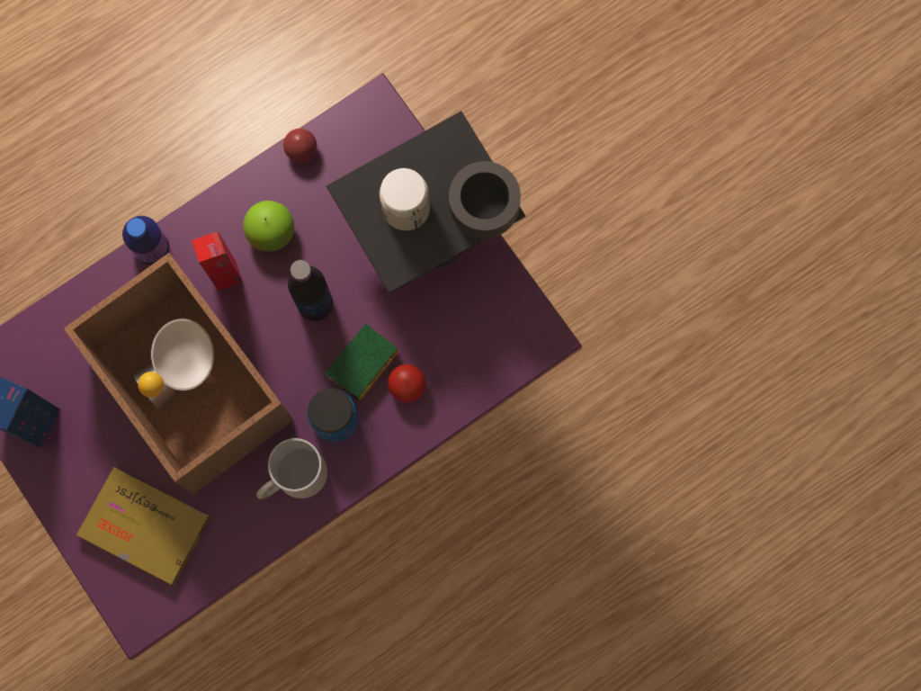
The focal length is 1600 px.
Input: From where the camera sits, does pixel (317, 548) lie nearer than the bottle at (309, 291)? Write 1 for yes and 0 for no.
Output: 0
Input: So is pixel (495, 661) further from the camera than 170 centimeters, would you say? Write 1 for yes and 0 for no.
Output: 1
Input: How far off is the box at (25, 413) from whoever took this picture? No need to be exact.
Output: Close to 247 centimeters.
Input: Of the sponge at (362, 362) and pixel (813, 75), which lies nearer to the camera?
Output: the sponge at (362, 362)
